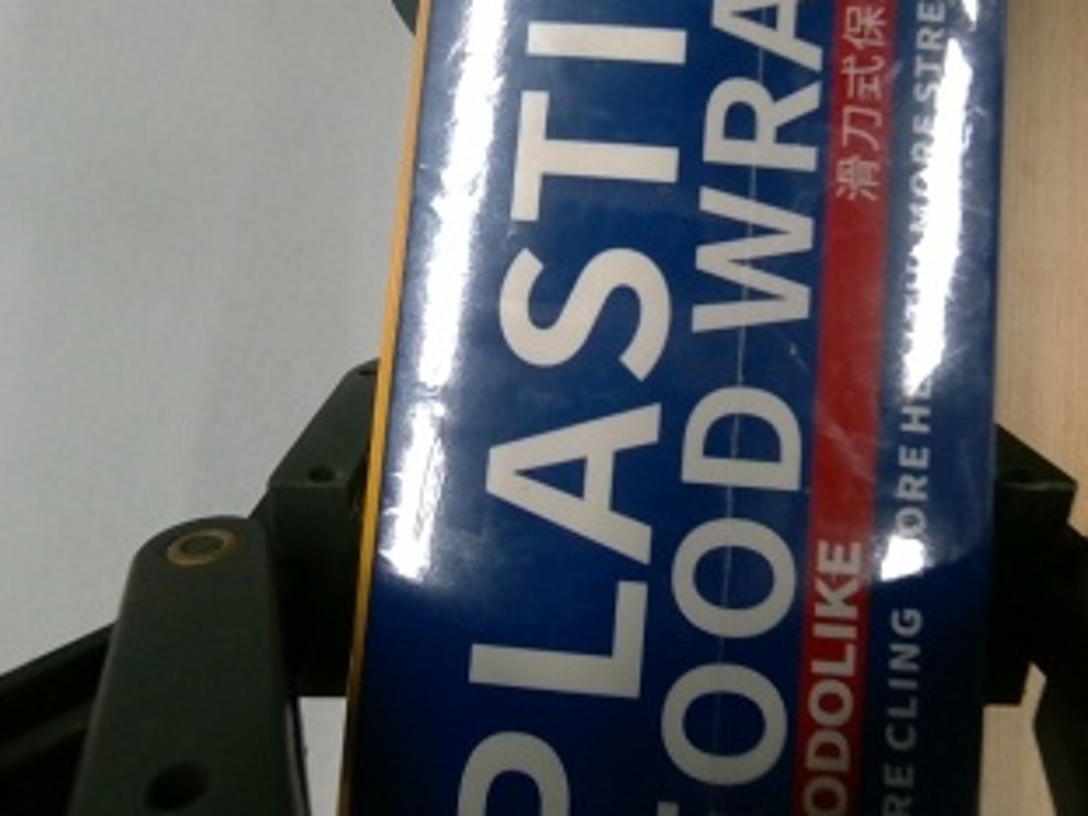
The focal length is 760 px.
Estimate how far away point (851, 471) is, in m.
0.07
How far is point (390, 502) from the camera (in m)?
0.07
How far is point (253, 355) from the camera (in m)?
0.16
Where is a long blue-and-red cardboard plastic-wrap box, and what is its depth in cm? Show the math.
Position in the image: (680, 502)
Edges: (381, 388), (990, 403)
Size in pixels = √((990 - 381)² + (403 - 388)²) = 609 px
Physical size ≈ 5.4 cm
Depth = focal length × physical size / size in pixels = 760 × 5.4 / 609 = 6.7 cm
